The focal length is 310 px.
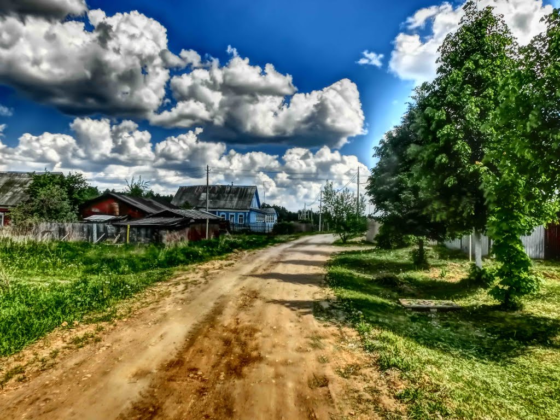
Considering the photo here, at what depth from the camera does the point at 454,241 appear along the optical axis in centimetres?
2002

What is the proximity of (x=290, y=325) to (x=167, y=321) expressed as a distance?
2972 mm

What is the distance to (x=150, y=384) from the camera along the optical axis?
15.4 ft

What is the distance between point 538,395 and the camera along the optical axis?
452 centimetres

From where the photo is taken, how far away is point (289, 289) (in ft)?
34.9

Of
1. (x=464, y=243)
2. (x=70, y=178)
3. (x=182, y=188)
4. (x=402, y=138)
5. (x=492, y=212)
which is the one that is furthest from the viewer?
(x=182, y=188)

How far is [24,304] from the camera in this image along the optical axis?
24.1ft

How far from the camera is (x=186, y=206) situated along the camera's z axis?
1940 inches

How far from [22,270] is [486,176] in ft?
51.7

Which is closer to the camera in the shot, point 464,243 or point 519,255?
point 519,255

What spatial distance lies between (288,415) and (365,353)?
235cm

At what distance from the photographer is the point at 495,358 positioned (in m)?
5.81

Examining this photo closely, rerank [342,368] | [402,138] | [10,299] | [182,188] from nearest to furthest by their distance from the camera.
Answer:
[342,368], [10,299], [402,138], [182,188]

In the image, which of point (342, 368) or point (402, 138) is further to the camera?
point (402, 138)

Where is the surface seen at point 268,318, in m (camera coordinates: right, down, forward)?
(-0.30, 2.72, 7.67)

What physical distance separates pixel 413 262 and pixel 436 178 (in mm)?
5833

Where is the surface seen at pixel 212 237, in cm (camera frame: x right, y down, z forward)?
(-602, 246, 2725)

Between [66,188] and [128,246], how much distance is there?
55.3 ft

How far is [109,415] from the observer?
4.01 m

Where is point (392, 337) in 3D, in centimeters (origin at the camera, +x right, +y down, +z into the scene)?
(240, 272, 654)

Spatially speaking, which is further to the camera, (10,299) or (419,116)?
(419,116)

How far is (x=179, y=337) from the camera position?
6.49 m

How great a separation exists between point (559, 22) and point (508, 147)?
2.62 metres
